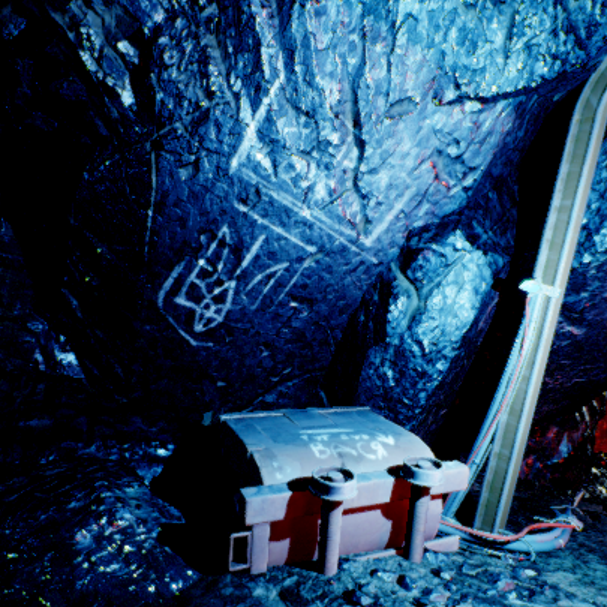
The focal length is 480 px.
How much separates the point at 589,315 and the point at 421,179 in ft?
6.23

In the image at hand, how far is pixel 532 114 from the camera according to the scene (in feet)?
12.4

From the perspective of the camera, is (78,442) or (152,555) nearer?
(152,555)

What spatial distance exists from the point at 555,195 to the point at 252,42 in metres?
2.31

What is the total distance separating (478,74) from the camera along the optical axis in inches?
132

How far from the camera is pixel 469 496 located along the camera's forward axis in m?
4.68

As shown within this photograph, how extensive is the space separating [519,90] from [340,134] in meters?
1.23

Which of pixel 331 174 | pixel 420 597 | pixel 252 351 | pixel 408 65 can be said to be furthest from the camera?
pixel 252 351

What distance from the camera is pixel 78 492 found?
2.76 m

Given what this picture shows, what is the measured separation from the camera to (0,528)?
2.49 m

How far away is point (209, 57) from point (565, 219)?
2.60 metres

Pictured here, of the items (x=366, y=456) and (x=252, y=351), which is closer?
(x=366, y=456)

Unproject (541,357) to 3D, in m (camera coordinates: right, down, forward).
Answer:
(1.74, 0.41, 3.43)

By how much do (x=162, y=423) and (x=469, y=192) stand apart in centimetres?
307

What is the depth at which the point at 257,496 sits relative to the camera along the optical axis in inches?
101

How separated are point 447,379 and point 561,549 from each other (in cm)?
158

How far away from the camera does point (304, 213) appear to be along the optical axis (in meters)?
3.63

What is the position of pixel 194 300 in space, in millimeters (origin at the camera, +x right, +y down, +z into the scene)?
(-839, 3, 3759)

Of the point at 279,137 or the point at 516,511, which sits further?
the point at 516,511

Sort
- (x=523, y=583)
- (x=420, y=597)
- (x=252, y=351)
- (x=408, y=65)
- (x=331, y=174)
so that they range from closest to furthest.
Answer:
1. (x=420, y=597)
2. (x=523, y=583)
3. (x=408, y=65)
4. (x=331, y=174)
5. (x=252, y=351)

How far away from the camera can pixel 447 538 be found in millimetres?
3176

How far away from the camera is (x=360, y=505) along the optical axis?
2841mm

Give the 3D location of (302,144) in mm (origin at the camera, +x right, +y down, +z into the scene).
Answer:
(-5, -1024, 3370)
